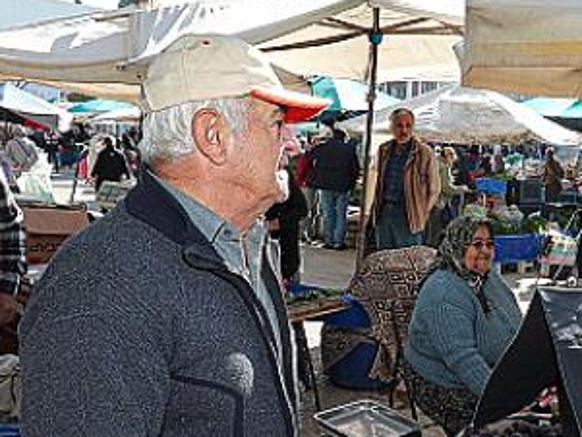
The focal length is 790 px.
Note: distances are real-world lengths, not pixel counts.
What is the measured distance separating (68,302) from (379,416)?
1897mm

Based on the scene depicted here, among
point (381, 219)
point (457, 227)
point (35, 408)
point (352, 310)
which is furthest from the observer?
point (381, 219)

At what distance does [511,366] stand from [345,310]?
4.98 metres

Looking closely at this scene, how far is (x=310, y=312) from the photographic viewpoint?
577cm

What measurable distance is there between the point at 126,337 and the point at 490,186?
767 inches

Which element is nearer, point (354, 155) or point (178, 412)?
point (178, 412)

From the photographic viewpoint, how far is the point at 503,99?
14417 millimetres

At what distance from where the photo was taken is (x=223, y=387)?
5.25ft

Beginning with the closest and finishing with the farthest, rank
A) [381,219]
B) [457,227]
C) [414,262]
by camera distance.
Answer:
[457,227] < [414,262] < [381,219]

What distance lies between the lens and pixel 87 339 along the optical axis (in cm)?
152

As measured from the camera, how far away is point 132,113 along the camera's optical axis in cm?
2904

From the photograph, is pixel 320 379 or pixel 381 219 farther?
pixel 381 219

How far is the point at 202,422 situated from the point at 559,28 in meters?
2.29

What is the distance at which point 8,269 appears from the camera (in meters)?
4.50

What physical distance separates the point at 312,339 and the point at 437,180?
224 cm

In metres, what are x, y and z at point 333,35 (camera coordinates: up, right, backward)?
(1.83, 0.47, -8.19)

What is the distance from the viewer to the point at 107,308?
1.54 metres

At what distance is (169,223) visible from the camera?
5.46ft

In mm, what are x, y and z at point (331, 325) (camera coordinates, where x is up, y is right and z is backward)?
(-939, 375, -6906)

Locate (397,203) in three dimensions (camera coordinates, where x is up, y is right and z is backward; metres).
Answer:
(0.16, 1.22, -8.87)

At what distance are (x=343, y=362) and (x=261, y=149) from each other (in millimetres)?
5235

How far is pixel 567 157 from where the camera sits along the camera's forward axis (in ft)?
129

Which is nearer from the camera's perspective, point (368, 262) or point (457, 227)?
point (457, 227)
